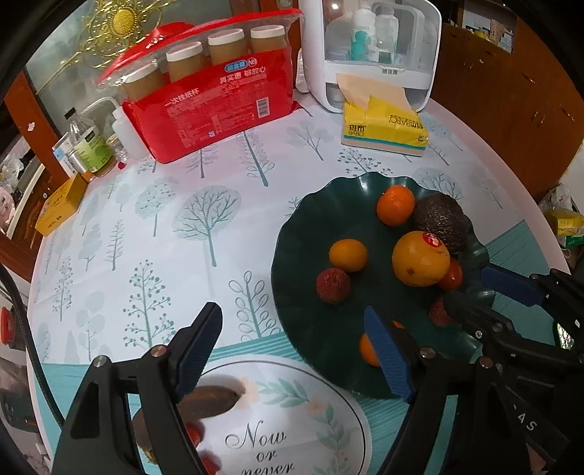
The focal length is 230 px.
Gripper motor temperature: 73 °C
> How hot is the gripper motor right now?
73 °C
> From where this photo was taken, how far away is the yellow tissue pack at pixel column 383, row 124? Roughly is fine. Spell it out.
twenty-seven centimetres
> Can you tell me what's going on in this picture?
Black robot grippers reach over a cluttered table with a tree-patterned covering, where a dark dish holds round orange, red and brown produce among various packages.
> Need the farther of the brown fruit at pixel column 215, row 398 and the spot at pixel column 189, row 74 from the camera.
the spot at pixel column 189, row 74
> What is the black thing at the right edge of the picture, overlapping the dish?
A robot gripper
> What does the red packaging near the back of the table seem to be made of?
Shiny plastic
> i need the depth for the spot at pixel column 310, row 249
Roughly is fine. Spell it out.
twenty-two centimetres
